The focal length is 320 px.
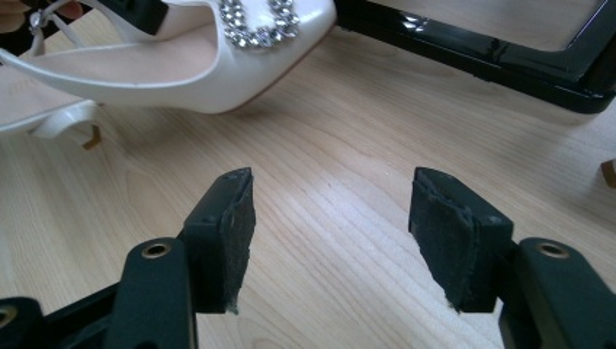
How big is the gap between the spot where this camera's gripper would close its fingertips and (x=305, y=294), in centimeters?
8.9

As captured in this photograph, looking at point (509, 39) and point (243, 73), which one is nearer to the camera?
point (243, 73)

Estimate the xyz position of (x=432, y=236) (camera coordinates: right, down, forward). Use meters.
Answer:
(0.034, 0.017, 0.086)

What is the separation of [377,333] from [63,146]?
0.316 metres

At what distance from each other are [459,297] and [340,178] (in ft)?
0.459

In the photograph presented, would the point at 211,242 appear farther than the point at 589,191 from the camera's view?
No

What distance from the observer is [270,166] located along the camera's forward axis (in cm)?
22.8

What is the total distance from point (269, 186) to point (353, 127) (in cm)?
7.5

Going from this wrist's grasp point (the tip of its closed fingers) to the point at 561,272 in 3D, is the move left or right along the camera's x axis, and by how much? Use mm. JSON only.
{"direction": "right", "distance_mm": 39}

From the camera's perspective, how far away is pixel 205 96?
0.194 m

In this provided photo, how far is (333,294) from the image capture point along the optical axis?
173 millimetres

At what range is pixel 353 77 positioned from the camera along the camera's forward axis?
0.257 metres

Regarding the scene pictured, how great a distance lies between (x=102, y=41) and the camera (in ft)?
1.266

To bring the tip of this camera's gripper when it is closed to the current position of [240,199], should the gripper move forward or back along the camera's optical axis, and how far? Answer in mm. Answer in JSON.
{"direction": "back", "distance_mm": 31}

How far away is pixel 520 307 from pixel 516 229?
0.128 metres

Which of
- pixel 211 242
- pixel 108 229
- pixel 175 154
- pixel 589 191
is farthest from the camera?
pixel 175 154

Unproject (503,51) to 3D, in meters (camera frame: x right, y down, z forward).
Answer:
(0.138, -0.086, 0.221)

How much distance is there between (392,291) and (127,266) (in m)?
0.140

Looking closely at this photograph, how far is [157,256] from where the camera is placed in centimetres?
6.5

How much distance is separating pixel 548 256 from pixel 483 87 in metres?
0.195

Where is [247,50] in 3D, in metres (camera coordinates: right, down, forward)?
(-0.034, -0.071, 0.180)

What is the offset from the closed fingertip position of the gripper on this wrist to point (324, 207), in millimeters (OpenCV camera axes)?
(2, 15, 90)

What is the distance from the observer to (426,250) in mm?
90

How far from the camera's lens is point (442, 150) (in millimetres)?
205

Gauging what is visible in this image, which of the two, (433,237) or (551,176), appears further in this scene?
(551,176)

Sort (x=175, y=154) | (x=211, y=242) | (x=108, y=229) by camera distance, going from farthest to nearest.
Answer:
(x=175, y=154)
(x=108, y=229)
(x=211, y=242)

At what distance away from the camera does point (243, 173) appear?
95 mm
